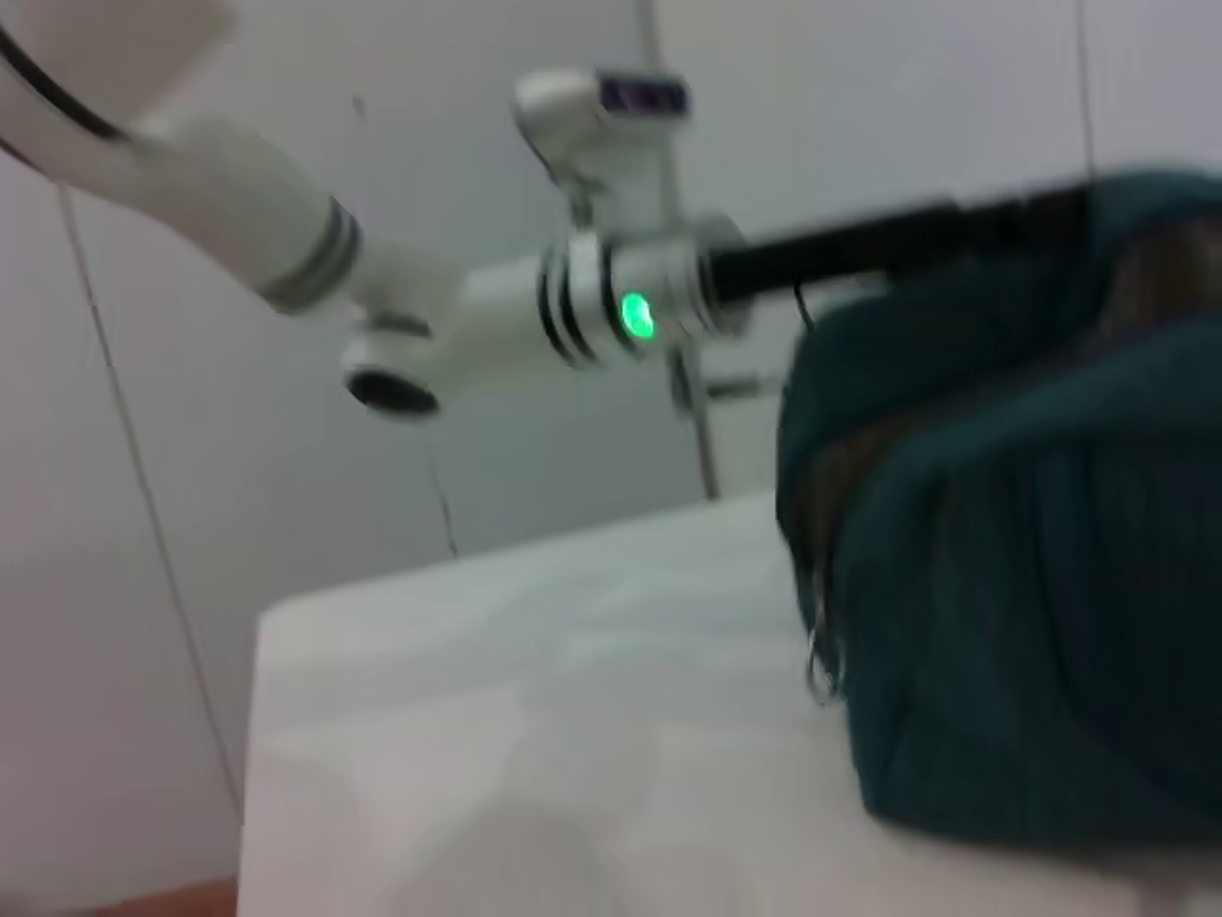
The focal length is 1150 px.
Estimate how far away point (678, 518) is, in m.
0.881
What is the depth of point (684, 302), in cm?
50.4
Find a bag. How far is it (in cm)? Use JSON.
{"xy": [1032, 575], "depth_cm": 33.5}
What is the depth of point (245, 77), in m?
1.324
